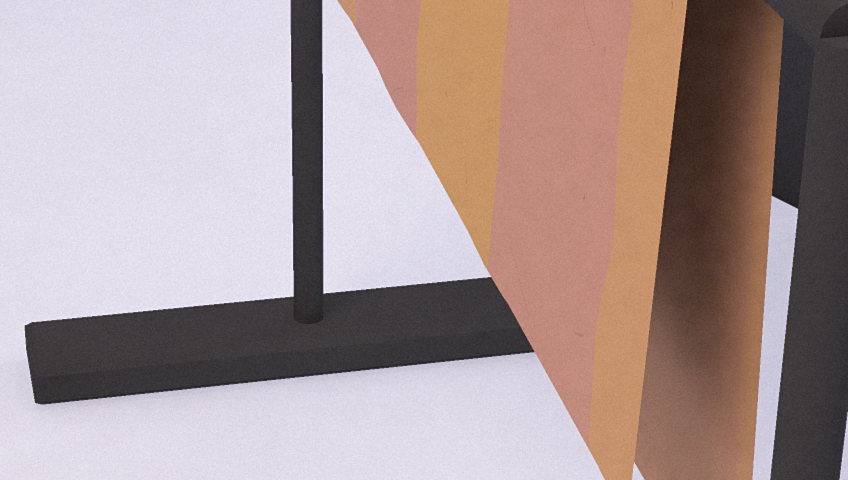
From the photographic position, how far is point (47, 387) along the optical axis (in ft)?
2.037

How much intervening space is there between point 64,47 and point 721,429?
55.8 cm

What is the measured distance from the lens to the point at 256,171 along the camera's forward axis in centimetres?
76.1

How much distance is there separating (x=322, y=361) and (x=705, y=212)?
0.314m

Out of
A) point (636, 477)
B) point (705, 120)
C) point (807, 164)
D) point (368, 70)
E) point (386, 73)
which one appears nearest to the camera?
point (807, 164)

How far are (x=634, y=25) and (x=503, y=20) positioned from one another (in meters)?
0.066

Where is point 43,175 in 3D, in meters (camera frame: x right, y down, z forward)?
(-0.128, -0.022, 0.756)

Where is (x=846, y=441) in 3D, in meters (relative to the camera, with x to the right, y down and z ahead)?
(0.116, 0.055, 0.615)

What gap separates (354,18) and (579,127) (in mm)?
164

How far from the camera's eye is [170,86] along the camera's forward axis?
0.824 m

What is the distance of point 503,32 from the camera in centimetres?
37.5

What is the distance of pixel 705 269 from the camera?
338mm

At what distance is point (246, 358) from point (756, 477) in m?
0.145

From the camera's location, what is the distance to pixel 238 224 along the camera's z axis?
726 mm

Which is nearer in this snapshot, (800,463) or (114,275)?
(800,463)

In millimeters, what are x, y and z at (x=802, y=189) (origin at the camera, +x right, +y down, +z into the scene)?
(45, -6, 265)

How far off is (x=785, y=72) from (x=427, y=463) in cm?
20.8

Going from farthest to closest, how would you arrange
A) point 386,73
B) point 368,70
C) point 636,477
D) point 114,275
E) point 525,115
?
point 368,70
point 114,275
point 636,477
point 386,73
point 525,115

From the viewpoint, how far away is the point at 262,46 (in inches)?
33.87

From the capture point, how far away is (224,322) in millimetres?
644

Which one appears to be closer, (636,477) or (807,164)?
(807,164)

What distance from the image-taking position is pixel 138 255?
2.315 ft

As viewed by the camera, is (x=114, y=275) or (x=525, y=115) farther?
(x=114, y=275)
